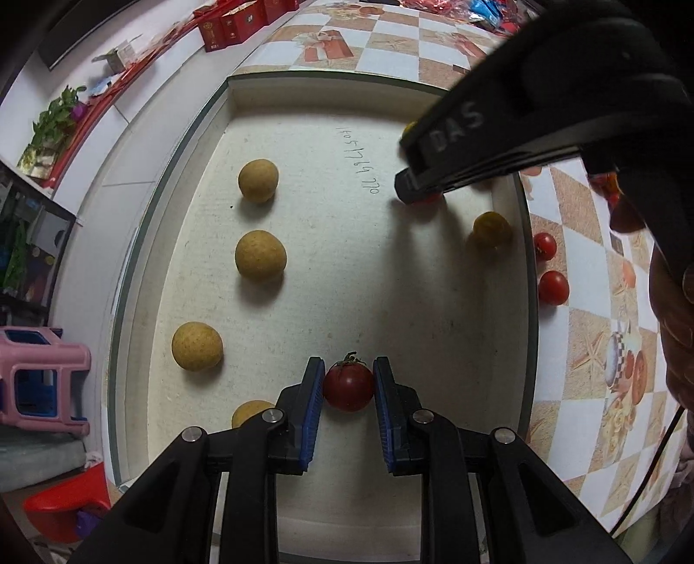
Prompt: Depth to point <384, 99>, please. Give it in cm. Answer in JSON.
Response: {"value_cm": 15.6}

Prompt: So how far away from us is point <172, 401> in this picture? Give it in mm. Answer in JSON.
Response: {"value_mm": 121}

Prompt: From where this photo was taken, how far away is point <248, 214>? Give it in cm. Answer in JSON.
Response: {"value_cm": 14.4}

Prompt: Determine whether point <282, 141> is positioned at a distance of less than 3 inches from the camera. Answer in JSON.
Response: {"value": false}

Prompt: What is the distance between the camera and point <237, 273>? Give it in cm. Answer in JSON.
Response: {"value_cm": 13.6}

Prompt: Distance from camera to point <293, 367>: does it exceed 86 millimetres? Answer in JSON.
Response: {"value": true}

